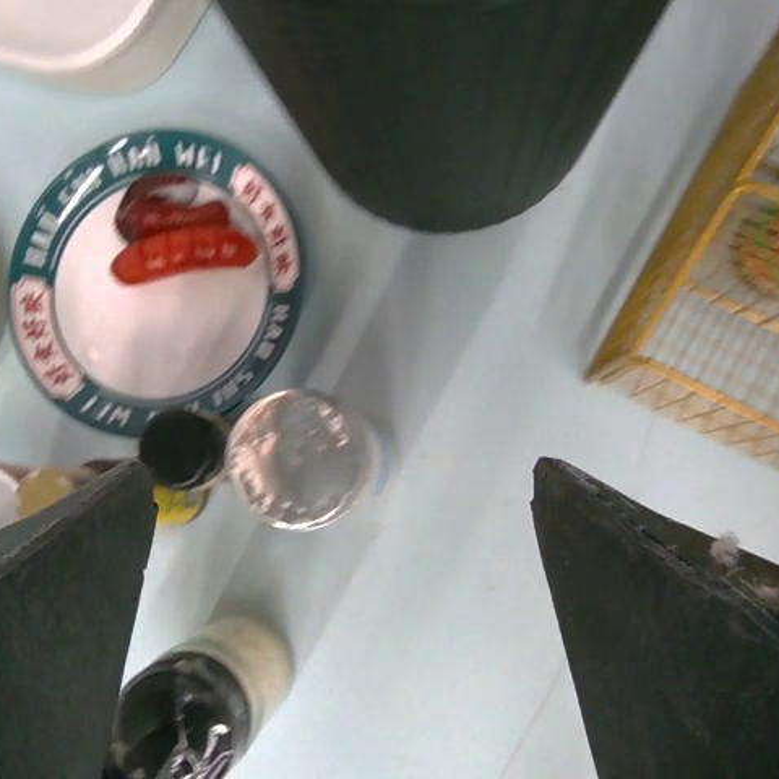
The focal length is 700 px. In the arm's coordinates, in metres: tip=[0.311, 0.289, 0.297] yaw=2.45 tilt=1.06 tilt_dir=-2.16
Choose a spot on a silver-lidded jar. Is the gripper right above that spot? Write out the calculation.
Silver-lidded jar: pixel (302, 445)
Spot straight below the gripper: (428, 495)
Error right in the image ≈ -0.040 m
Error up in the image ≈ 0.017 m
Image right, in the arm's axes = (cos(yaw), sin(yaw)) = (cos(2.45), sin(2.45)) = (-0.770, 0.638)
Image up, in the arm's axes = (-sin(yaw), cos(yaw)) = (-0.638, -0.770)
Move = error right × image right + error up × image up = -0.040 × (-0.770, 0.638) + 0.017 × (-0.638, -0.770) = (0.020, -0.039) m
Goal = tip + move = (0.311, 0.289) + (0.020, -0.039) = (0.331, 0.250) m
Length of the move = √(0.020² + (-0.039)²) = 0.044 m
Lined up (within 0.02 m)? 0.044 ≥ 0.02, so no
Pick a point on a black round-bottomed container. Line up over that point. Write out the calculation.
Black round-bottomed container: pixel (447, 93)
Spot straight below the gripper: (428, 495)
Error right in the image ≈ 0.023 m
Error up in the image ≈ 0.136 m
Image right, in the arm's axes = (cos(yaw), sin(yaw)) = (cos(2.45), sin(2.45)) = (-0.770, 0.638)
Image up, in the arm's axes = (-sin(yaw), cos(yaw)) = (-0.638, -0.770)
Move = error right × image right + error up × image up = 0.023 × (-0.770, 0.638) + 0.136 × (-0.638, -0.770) = (-0.104, -0.090) m
Goal = tip + move = (0.311, 0.289) + (-0.104, -0.090) = (0.207, 0.199) m
Length of the move = √((-0.104)² + (-0.090)²) = 0.138 m
Lined up before moving (within 0.02 m)? 0.138 ≥ 0.02, so no
